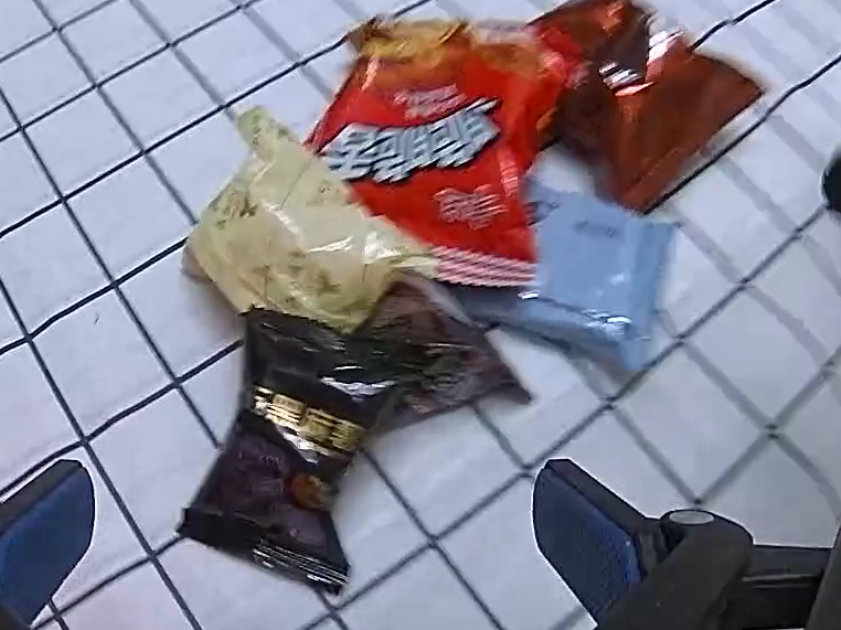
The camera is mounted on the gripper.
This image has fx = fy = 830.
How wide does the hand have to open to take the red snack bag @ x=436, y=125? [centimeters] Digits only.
7.2
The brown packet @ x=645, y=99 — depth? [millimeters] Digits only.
265
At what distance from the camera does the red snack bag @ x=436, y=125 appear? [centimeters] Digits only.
25.9
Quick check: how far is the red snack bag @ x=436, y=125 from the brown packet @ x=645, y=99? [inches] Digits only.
3.0
